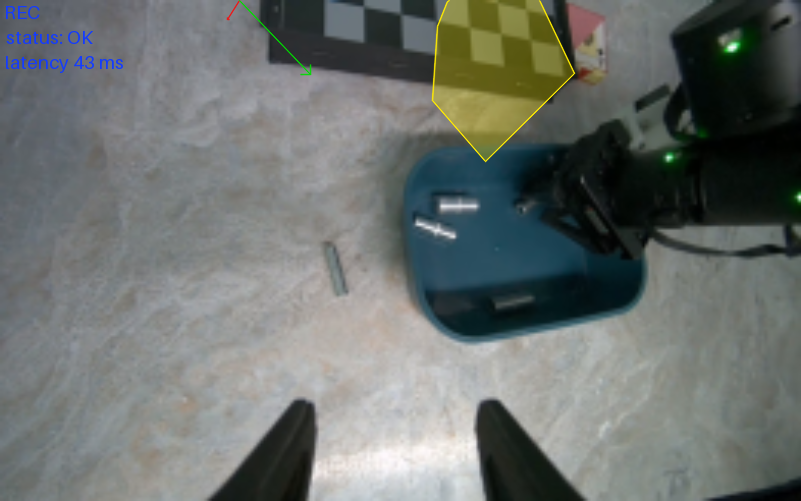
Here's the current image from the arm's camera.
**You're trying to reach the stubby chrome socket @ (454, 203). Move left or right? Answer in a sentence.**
It's right for the stubby chrome socket @ (454, 203).

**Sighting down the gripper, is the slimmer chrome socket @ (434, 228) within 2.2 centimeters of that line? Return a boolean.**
false

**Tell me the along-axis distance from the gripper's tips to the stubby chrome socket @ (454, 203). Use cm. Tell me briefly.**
23 centimeters along the approach axis.

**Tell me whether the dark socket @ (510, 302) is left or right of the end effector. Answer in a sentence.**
Pretty sure it's right.

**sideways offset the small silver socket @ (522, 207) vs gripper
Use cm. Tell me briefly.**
Something like 15 centimeters right.

